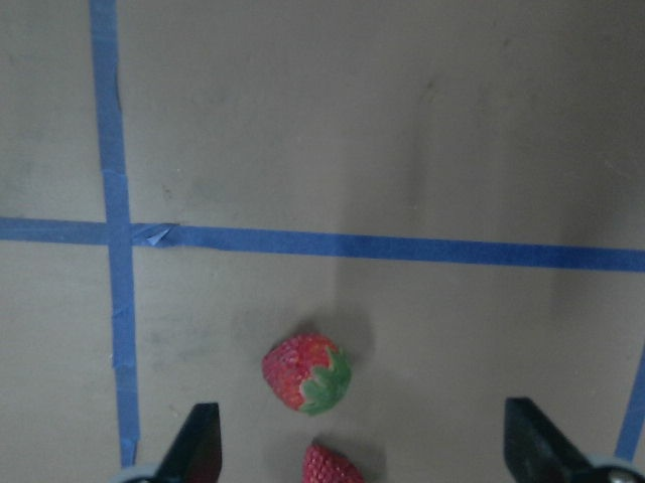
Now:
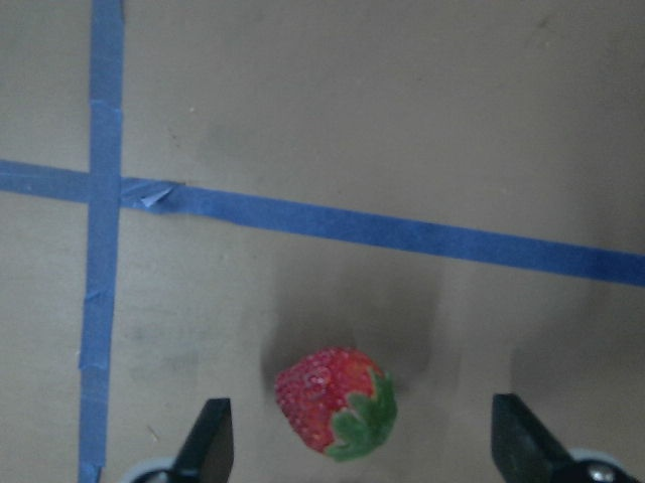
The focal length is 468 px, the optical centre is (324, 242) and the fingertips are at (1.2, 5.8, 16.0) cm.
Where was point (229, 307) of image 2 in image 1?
[222, 311]
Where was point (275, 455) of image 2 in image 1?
[268, 416]
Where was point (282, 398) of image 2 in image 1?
[267, 374]
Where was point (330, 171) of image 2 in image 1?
[285, 205]
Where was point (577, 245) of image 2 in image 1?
[473, 240]
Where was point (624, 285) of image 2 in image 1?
[511, 266]
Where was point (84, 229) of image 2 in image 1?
[106, 265]
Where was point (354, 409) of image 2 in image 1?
[317, 378]
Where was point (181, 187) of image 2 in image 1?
[177, 227]
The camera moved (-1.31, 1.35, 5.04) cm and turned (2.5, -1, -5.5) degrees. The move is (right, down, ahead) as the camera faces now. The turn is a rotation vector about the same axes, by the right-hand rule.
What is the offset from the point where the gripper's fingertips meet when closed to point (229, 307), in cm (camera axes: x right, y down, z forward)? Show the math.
In image 1: (222, 311)
Lens distortion: small
Without the rotation = (222, 311) rotated by (-2.5, 1, 5.5) degrees = (223, 322)
Shift in y = 322 - 307 = 15 px
Pixels from centre = 322 - 242 = 80 px
Depth = (focal length · move down - pixels from centre · move ahead) / shift = (468 · 1.35 - 80 · 5.04) / 15 = (631.8 - 403.2) / 15 = 228.6 / 15 = 15.2 cm
Right of the camera = (x - centre x) · depth / focal length = (229 - 324) · 15.2 / 468 = -3.1 cm
Down from the camera = (y - centre y) · depth / focal length = (307 - 242) · 15.2 / 468 = 2.1 cm
Offset = (right, down, depth) - fingertips = (-3.1, 2.1, 15.2) - (1.2, 5.8, 16.0) = (-4.3, -3.7, -0.8) cm
Would the fingertips close on that exact spot? no
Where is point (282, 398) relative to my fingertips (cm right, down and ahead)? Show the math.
In image 1: (267, 374)
Lens distortion: small
Without the rotation = (267, 374) rotated by (-2.5, 1, 5.5) degrees = (261, 390)
Shift in x = 261 - 282 = -21 px
Pixels from centre = 261 - 324 = -63 px
Depth = (focal length · move right - pixels from centre · move ahead) / shift = (468 · (-1.31) - (-63) · 5.04) / (-21) = (-613.08 - (-317.52)) / (-21) = -295.56 / (-21) = 14.1 cm
Right of the camera = (x - centre x) · depth / focal length = (282 - 324) · 14.1 / 468 = -1.3 cm
Down from the camera = (y - centre y) · depth / focal length = (398 - 242) · 14.1 / 468 = 4.7 cm
Offset = (right, down, depth) - fingertips = (-1.3, 4.7, 14.1) - (1.2, 5.8, 16.0) = (-2.5, -1.1, -1.9) cm
Would the fingertips close on that exact spot? maybe
